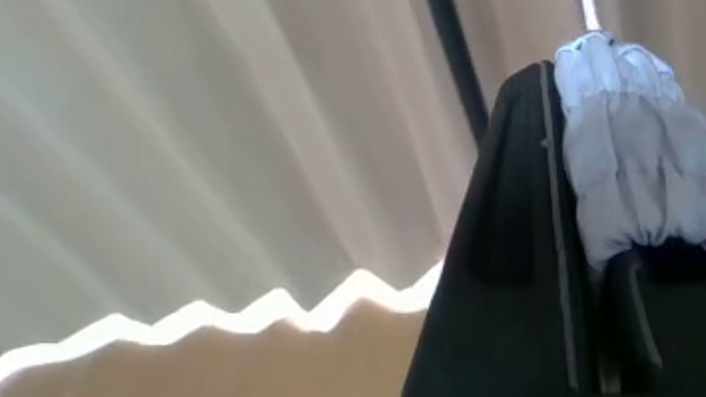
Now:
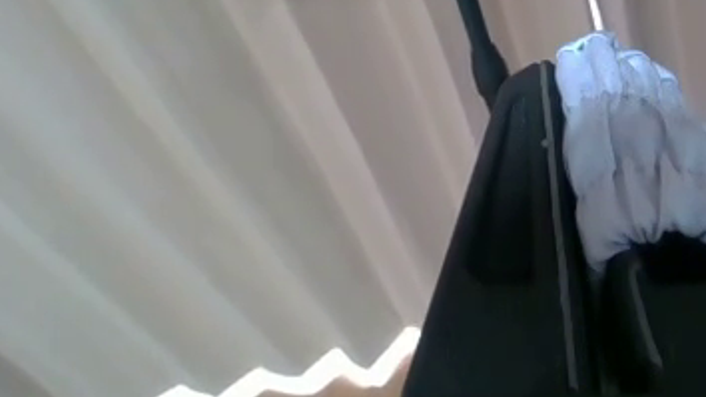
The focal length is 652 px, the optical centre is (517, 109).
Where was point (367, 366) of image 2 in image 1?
[310, 308]
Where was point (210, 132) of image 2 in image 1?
[120, 16]
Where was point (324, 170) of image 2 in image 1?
[257, 72]
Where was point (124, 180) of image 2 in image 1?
[26, 70]
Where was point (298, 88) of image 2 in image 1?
out of view
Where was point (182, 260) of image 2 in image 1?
[100, 171]
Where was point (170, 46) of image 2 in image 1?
out of view
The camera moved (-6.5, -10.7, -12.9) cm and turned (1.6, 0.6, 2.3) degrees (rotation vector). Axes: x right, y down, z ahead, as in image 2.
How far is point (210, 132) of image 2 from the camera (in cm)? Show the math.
In image 1: (120, 16)
Lens distortion: small
Corrected for the turn = (120, 16) rotated by (-1.6, -0.6, -2.3) degrees = (109, 50)
Disparity in x = 109 − 210 = -101 px
Pixels from centre = 109 − 517 = -408 px
Depth = (focal length × move right − pixels from centre × move ahead) / disparity = (652 × (-6.5) − (-408) × (-12.9)) / (-101) = (-4238 − 5263.2) / (-101) = -9501.2 / (-101) = 94.1 cm
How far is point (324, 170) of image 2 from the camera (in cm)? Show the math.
In image 1: (257, 72)
Lens distortion: small
Corrected for the turn = (257, 72) rotated by (-1.6, -0.6, -2.3) degrees = (248, 101)
Disparity in x = 248 − 324 = -76 px
Pixels from centre = 248 − 517 = -269 px
Depth = (focal length × move right − pixels from centre × move ahead) / disparity = (652 × (-6.5) − (-269) × (-12.9)) / (-76) = (-4238 − 3470.1) / (-76) = -7708.1 / (-76) = 101.4 cm
